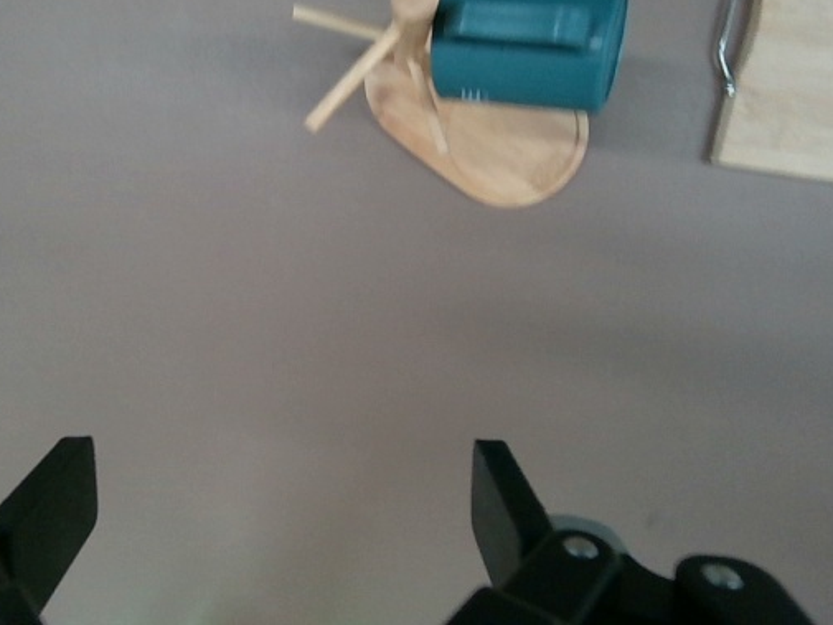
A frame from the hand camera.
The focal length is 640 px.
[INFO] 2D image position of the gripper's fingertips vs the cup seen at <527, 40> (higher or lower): lower
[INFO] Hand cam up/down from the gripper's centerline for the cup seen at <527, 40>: up
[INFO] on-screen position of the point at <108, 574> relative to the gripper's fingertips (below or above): below
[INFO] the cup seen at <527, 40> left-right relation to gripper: right
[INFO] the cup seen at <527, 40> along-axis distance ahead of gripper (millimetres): 187
